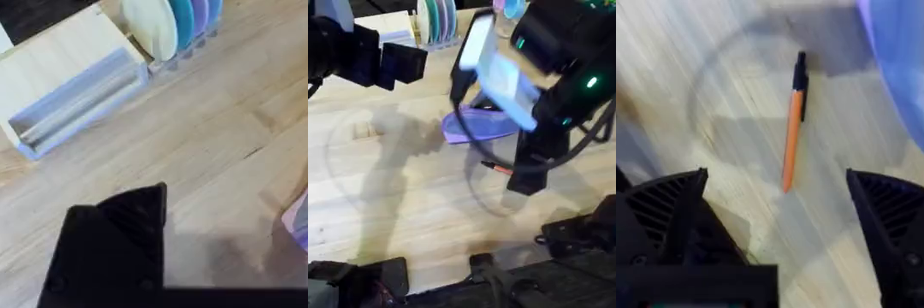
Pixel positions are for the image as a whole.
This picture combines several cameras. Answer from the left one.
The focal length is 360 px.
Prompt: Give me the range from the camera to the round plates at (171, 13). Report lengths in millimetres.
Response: That's 396 mm.

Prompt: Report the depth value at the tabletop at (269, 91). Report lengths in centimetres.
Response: Roughly 46.9 cm from the viewpoint.

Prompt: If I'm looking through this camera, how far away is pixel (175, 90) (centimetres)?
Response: Depth: 47.9 cm.

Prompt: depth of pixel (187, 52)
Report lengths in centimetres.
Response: That's 49.7 cm.

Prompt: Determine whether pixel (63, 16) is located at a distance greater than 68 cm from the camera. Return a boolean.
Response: true

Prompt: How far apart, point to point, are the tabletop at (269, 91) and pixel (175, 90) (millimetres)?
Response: About 124 mm, straight-line.

